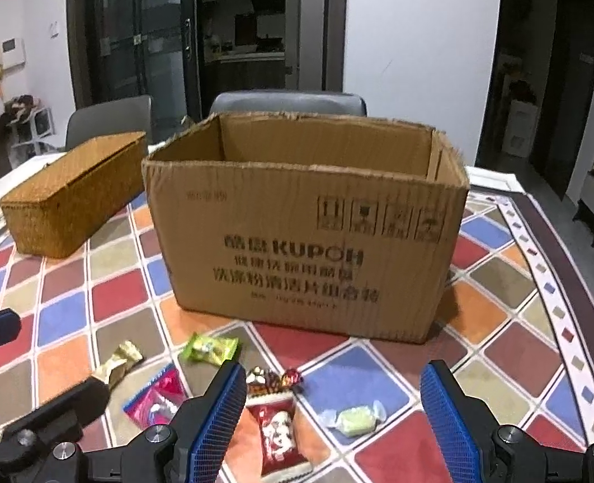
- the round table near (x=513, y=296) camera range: 12.4 inches.
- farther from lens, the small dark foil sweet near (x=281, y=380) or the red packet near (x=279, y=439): The small dark foil sweet.
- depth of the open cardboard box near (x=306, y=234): 9.1 inches.
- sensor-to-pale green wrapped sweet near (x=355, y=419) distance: 8.3 inches.
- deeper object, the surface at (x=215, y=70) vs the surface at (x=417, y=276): The surface at (x=215, y=70).
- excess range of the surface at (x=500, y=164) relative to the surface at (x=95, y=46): 45.5 inches.
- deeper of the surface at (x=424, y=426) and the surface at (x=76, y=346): The surface at (x=76, y=346).
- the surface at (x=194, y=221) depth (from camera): 9.8 inches.
